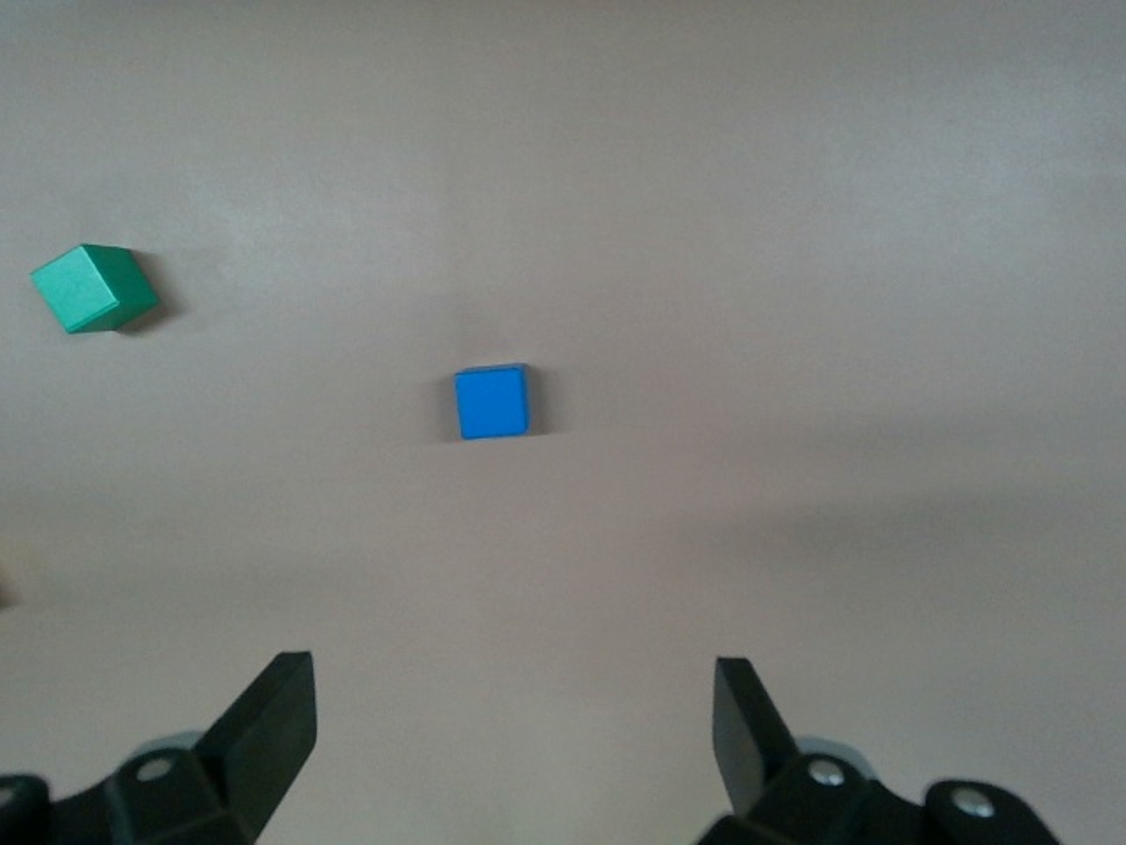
Question: Locate the green cube located at [94, 289] first; is the blue block located at [491, 402] on its left or right side in the image?
Answer: Right

Question: With an aperture of 3 centimeters, is the gripper wide enough for the blue block located at [491, 402]? (yes/no)
Answer: No

Question: Does the green cube located at [94, 289] measure narrower than 10 centimeters? (yes/no)
Answer: Yes

